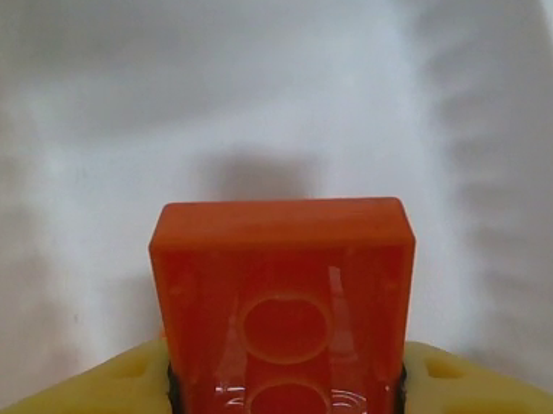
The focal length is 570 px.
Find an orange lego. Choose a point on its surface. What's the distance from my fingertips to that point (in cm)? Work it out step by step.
Where the fingertips would meet: pixel (287, 373), depth ≈ 9.4 cm
Orange lego: pixel (283, 296), depth ≈ 7.0 cm
Forward = object depth - fingertip depth = 7.0 - 9.4 = -2.4 cm
Right of the fingertips ≈ -0.1 cm
Down from the fingertips ≈ -1.8 cm
Straight-line distance = sqrt(forward^2 + right^2 + down^2) = sqrt((-2.4)^2 + (-0.1)^2 + (-1.8)^2) = 3.0 cm
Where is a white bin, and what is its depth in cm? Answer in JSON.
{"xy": [109, 20], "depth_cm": 18.4}
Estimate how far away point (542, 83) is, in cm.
14.9
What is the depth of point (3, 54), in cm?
17.3
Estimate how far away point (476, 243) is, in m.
0.19
